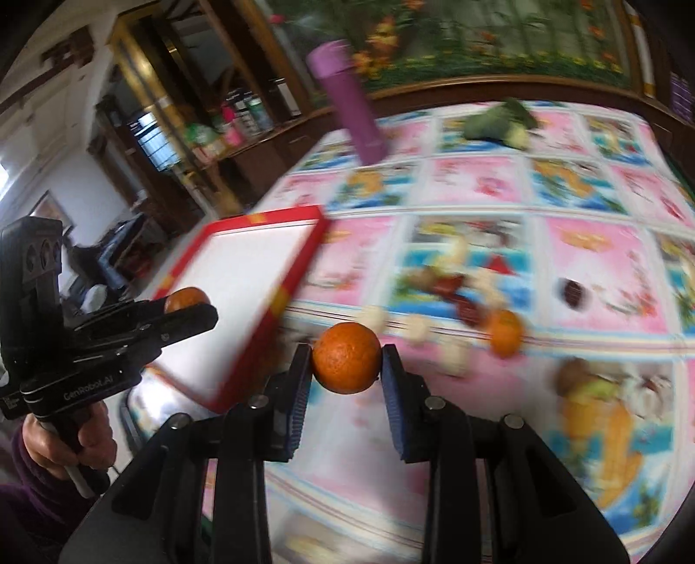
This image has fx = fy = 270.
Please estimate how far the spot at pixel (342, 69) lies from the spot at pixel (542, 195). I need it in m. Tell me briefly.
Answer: distance from the spot at pixel (342, 69) to the spot at pixel (542, 195) is roughly 0.313 m
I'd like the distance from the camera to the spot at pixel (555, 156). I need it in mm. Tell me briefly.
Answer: From where the picture was taken, the spot at pixel (555, 156) is about 255 mm away.
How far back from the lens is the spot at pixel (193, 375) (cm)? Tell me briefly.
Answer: The camera is separated from the spot at pixel (193, 375) by 24.5 cm.
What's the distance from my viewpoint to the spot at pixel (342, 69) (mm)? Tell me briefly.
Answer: The spot at pixel (342, 69) is at a depth of 289 mm.
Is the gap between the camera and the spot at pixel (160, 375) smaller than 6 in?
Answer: No
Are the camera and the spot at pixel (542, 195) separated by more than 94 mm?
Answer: Yes
